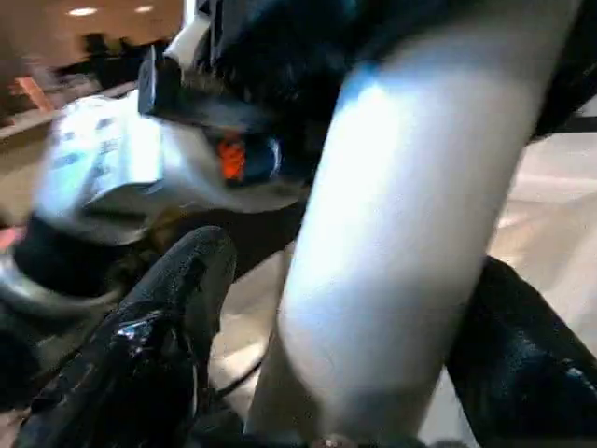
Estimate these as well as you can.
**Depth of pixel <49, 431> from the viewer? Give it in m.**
0.052 meters

